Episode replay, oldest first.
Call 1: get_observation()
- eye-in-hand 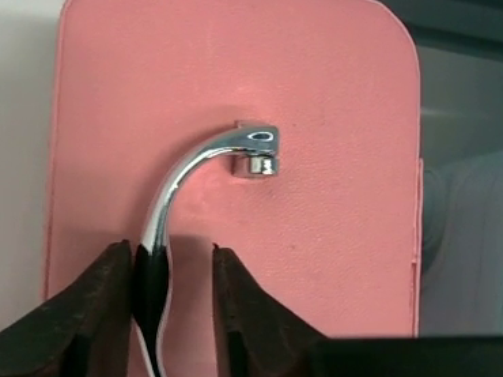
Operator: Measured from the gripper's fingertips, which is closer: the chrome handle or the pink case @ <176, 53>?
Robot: chrome handle
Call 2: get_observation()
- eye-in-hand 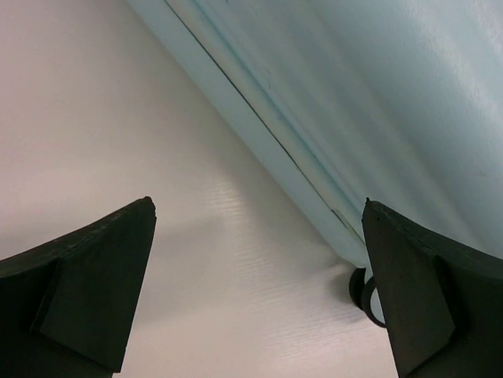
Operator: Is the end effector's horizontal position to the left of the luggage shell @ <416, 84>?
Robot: yes
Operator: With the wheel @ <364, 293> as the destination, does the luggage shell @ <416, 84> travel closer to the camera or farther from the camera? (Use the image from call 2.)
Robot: farther
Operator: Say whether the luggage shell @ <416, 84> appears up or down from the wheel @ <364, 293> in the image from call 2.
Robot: up
